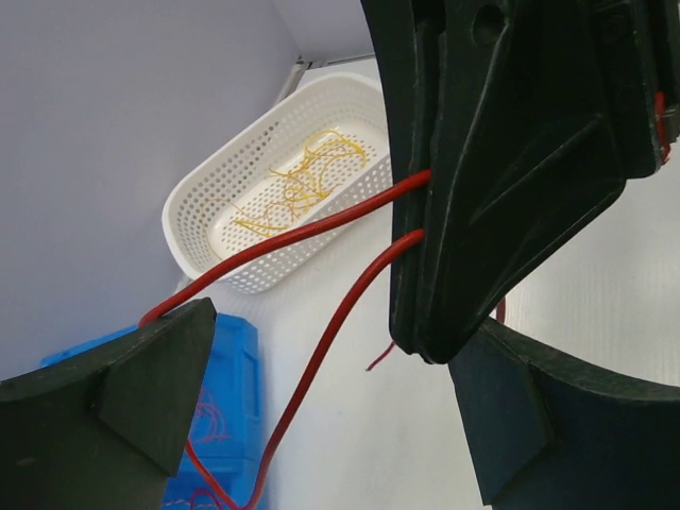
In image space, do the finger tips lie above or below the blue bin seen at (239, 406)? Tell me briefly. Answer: In the image, the finger tips are above the blue bin seen at (239, 406).
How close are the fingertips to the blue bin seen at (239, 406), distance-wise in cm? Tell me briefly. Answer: Close to 31.5 cm.
